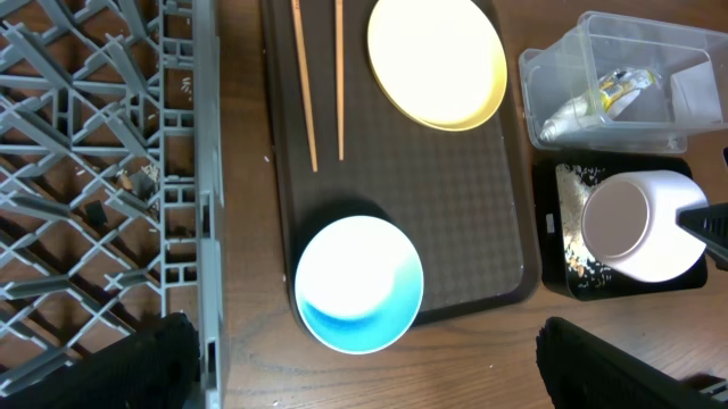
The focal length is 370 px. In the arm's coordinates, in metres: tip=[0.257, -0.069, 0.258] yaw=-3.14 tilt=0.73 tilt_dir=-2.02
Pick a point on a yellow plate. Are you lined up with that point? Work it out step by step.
Yellow plate: pixel (436, 49)
Spot straight below the gripper: (259, 289)
Offset right in the picture ≈ 0.186 m
Offset up in the picture ≈ 0.282 m
Picture right, in the arm's axes = (cos(yaw), sin(yaw)) = (cos(-3.14), sin(-3.14)) = (-1.000, -0.002)
Picture up, in the arm's axes = (-sin(yaw), cos(yaw)) = (0.002, -1.000)
Move = offset right × picture right + offset up × picture up = 0.186 × (-1.000, -0.002) + 0.282 × (0.002, -1.000) = (-0.185, -0.282) m
New position = tip + move = (0.257, -0.069) + (-0.185, -0.282) = (0.072, -0.351) m
Distance to move = √((-0.185)² + (-0.282)²) = 0.337 m
Lined up (within 0.02 m)? 0.337 ≥ 0.02, so no
